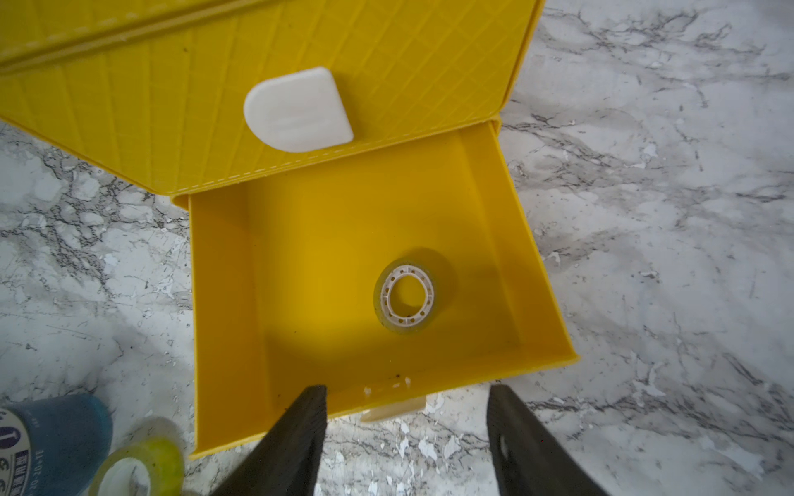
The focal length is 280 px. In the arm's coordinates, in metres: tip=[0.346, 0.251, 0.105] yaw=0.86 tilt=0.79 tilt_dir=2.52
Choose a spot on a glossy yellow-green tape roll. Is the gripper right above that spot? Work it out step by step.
Glossy yellow-green tape roll: at (147, 463)
Going straight down, the gripper lands at: (408, 387)
Gap right in the image ≈ -0.165 m
Gap up in the image ≈ -0.048 m
Image right, in the arm's axes = (cos(yaw), sin(yaw)) = (cos(0.86), sin(0.86)) = (0.652, 0.758)
Image up, in the arm's axes = (-sin(yaw), cos(yaw)) = (-0.758, 0.652)
Move = gap right × image right + gap up × image up = -0.165 × (0.652, 0.758) + (-0.048) × (-0.758, 0.652) = (-0.071, -0.156) m
New position = tip + move = (0.346, 0.251) + (-0.071, -0.156) = (0.275, 0.095) m
Length of the move = √((-0.071)² + (-0.156)²) = 0.171 m
Lined up (within 0.02 m)? 0.171 ≥ 0.02, so no
